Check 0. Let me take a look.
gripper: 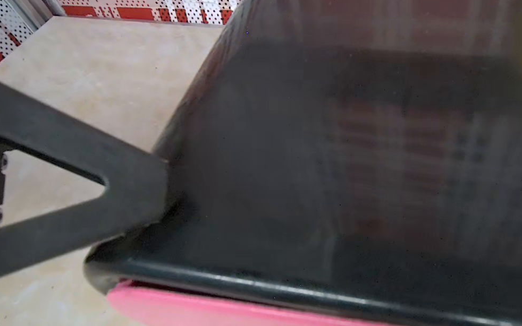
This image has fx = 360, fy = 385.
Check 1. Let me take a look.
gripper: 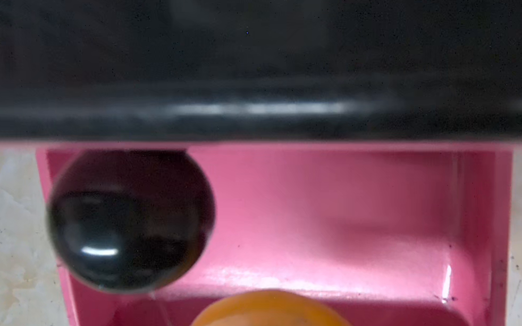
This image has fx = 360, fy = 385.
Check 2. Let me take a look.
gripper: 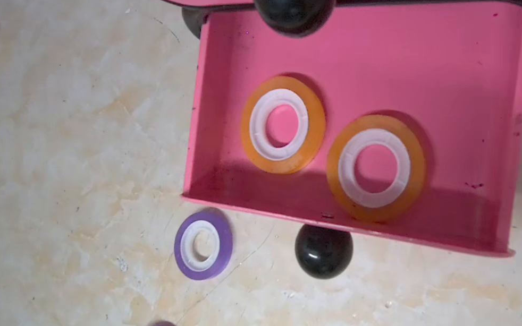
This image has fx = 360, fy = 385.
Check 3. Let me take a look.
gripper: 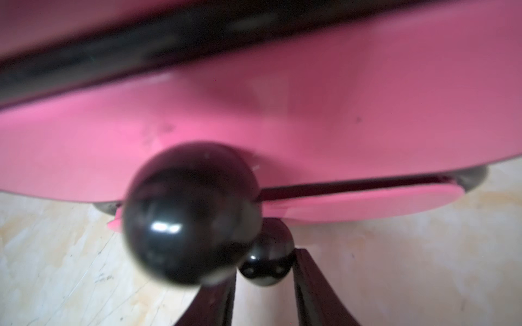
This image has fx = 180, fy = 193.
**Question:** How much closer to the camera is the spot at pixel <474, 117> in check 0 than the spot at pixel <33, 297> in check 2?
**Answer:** 32.4 centimetres

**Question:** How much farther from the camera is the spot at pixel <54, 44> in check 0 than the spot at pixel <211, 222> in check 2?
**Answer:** 33.0 centimetres

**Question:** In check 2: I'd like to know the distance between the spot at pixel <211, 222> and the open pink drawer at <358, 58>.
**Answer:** Approx. 18.8 centimetres

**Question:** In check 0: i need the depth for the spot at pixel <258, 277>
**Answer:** Approx. 9.5 centimetres

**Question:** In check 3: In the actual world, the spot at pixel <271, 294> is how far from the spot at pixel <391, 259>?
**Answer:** Approx. 7.5 centimetres

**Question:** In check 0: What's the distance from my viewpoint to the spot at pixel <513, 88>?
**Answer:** Approx. 11.1 centimetres

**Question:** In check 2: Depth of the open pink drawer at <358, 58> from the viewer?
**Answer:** Approx. 20.2 centimetres

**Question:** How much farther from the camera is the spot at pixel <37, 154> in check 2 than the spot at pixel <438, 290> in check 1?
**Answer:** 33.4 centimetres

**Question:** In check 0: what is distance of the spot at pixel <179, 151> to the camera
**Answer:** Approx. 13.4 centimetres

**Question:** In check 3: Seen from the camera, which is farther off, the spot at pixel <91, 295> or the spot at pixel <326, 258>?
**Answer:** The spot at pixel <91, 295>

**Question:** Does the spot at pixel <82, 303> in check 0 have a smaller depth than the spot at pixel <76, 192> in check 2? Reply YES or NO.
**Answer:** YES

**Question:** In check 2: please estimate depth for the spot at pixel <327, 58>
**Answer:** Approx. 21.2 centimetres

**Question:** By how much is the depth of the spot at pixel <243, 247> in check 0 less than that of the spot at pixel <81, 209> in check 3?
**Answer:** 8.0 centimetres

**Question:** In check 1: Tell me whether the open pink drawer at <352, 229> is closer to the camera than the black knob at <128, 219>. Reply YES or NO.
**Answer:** NO

